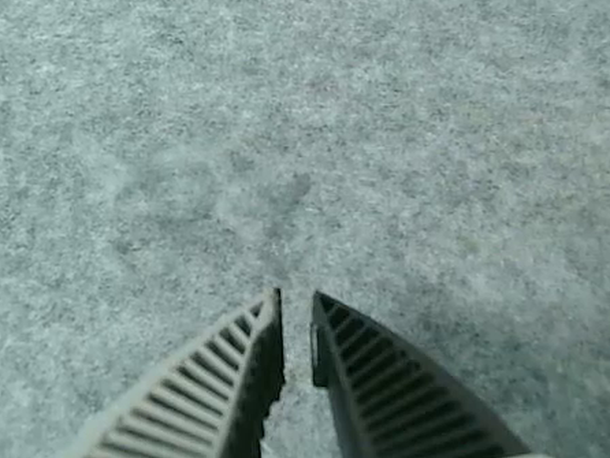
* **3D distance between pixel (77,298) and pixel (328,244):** 68mm
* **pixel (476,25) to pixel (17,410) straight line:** 170mm
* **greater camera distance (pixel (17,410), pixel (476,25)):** Pixel (476,25)
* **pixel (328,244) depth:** 170mm
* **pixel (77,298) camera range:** 170mm
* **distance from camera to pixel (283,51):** 195mm
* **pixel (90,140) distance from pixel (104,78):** 22mm
